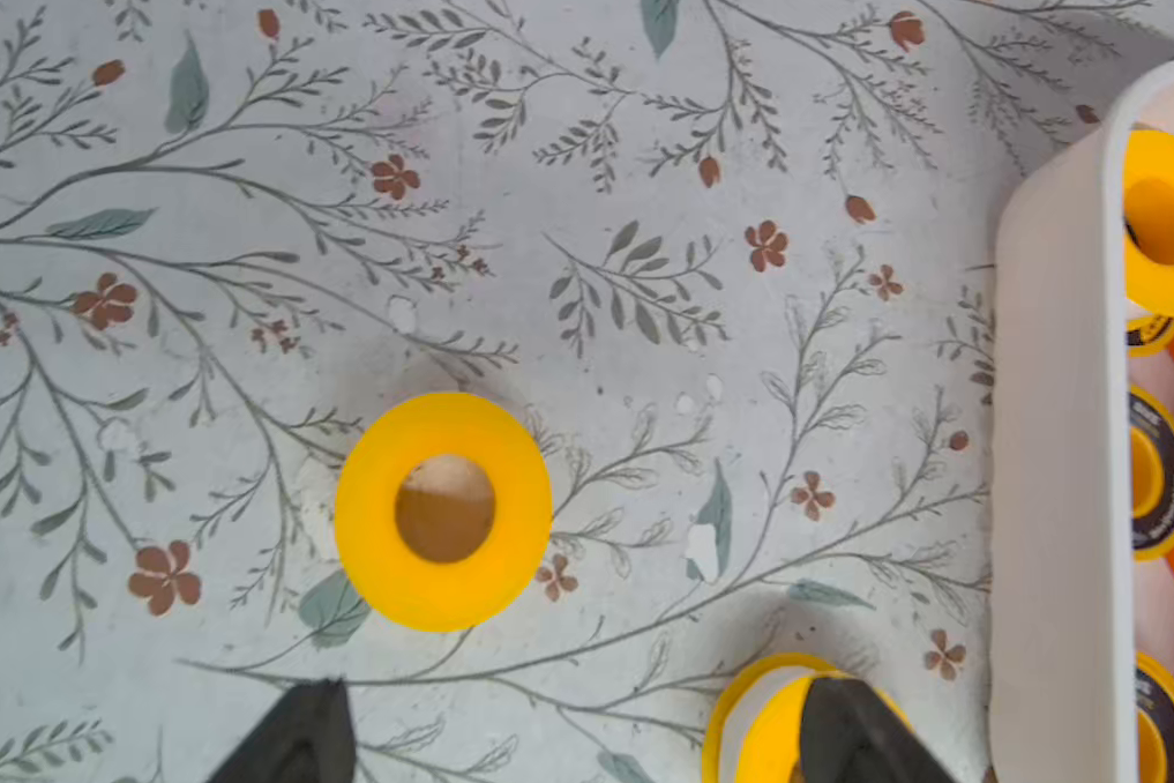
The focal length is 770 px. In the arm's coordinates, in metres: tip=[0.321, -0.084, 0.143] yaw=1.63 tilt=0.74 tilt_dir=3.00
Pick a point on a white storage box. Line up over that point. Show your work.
White storage box: pixel (1085, 604)
Spot straight below the gripper: (522, 601)
Gap right in the image ≈ 0.142 m
Gap up in the image ≈ 0.000 m
Image right, in the arm's axes = (cos(yaw), sin(yaw)) = (cos(1.63), sin(1.63)) = (-0.059, 0.998)
Image up, in the arm's axes = (-sin(yaw), cos(yaw)) = (-0.998, -0.059)
Move = gap right × image right + gap up × image up = 0.142 × (-0.059, 0.998) + 0.000 × (-0.998, -0.059) = (-0.008, 0.142) m
Target = tip + move = (0.321, -0.084) + (-0.008, 0.142) = (0.313, 0.058) m
Length of the move = √((-0.008)² + 0.142²) = 0.142 m
Already lined up (within 0.02 m)? 0.142 ≥ 0.02, so no
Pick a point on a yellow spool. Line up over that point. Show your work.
Yellow spool: pixel (432, 595)
Spot straight below the gripper: (522, 601)
Gap right in the image ≈ -0.023 m
Gap up in the image ≈ 0.002 m
Image right, in the arm's axes = (cos(yaw), sin(yaw)) = (cos(1.63), sin(1.63)) = (-0.059, 0.998)
Image up, in the arm's axes = (-sin(yaw), cos(yaw)) = (-0.998, -0.059)
Move = gap right × image right + gap up × image up = -0.023 × (-0.059, 0.998) + 0.002 × (-0.998, -0.059) = (-0.001, -0.023) m
Target = tip + move = (0.321, -0.084) + (-0.001, -0.023) = (0.320, -0.107) m
Length of the move = √((-0.001)² + (-0.023)²) = 0.023 m
Already lined up (within 0.02 m)? 0.023 ≥ 0.02, so no
